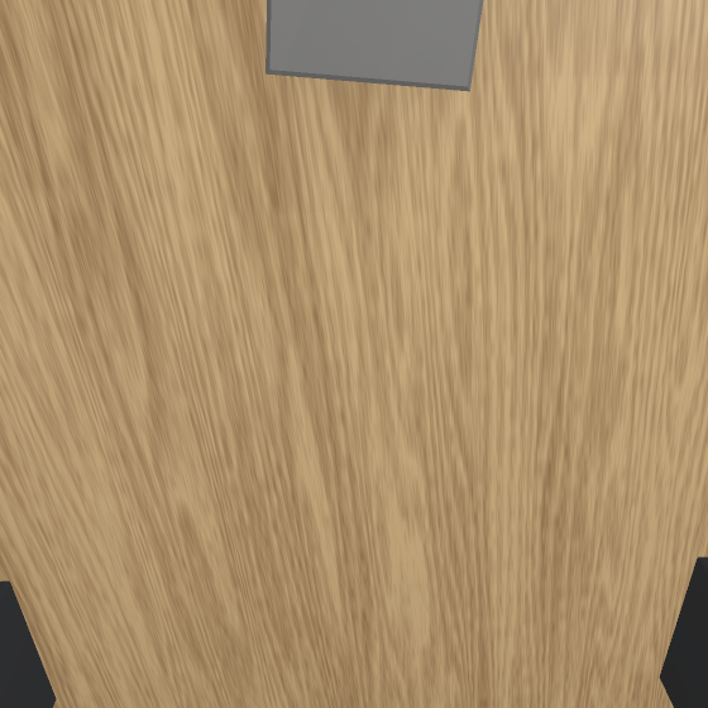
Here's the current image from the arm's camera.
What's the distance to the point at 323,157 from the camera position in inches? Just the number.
6.3
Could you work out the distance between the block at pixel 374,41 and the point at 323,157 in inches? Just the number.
1.3
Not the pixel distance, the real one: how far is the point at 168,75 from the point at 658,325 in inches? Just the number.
5.8
